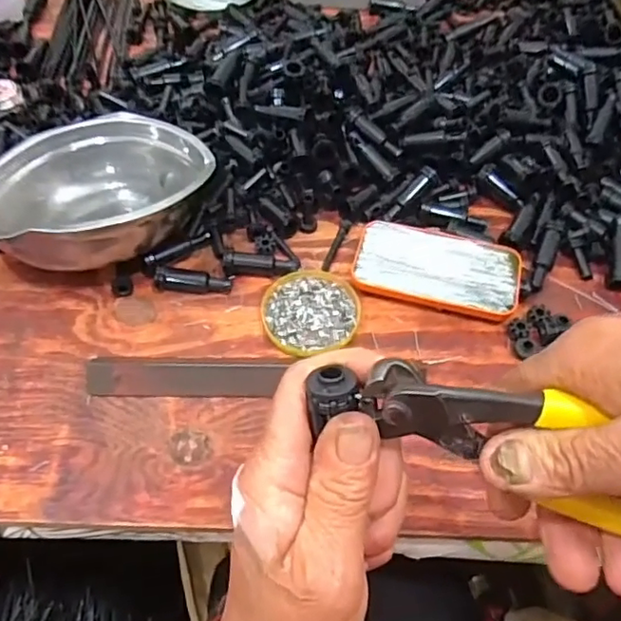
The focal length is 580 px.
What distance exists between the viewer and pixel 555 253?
1.738ft

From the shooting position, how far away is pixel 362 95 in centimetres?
61.7

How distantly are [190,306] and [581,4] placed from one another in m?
0.666

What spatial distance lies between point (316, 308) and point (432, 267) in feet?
0.361

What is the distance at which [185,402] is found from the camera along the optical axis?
458 millimetres

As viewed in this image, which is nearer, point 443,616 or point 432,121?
point 443,616

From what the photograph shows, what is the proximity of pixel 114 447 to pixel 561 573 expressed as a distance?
12.95 inches

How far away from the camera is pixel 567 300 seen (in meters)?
0.523

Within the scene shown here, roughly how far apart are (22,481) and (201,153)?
0.310m

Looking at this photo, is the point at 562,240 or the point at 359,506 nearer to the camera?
the point at 359,506

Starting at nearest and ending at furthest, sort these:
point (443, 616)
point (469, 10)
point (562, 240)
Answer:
point (443, 616) < point (562, 240) < point (469, 10)

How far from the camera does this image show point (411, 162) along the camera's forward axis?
60.4cm

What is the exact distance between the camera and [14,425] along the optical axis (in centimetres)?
44.5

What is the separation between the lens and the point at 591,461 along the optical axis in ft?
0.584

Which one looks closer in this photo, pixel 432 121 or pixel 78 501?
pixel 78 501

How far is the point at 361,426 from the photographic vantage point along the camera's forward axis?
0.664 feet

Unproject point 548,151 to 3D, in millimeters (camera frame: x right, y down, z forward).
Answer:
(241, -161, 585)

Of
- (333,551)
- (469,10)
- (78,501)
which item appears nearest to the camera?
(333,551)

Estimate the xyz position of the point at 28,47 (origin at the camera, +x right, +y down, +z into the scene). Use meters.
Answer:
(-0.352, -0.329, 0.721)

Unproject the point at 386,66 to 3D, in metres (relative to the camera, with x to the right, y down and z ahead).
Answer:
(0.093, -0.298, 0.704)

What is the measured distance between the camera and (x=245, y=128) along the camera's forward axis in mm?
601

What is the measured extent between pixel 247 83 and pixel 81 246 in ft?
0.843

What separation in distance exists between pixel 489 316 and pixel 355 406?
0.323 metres
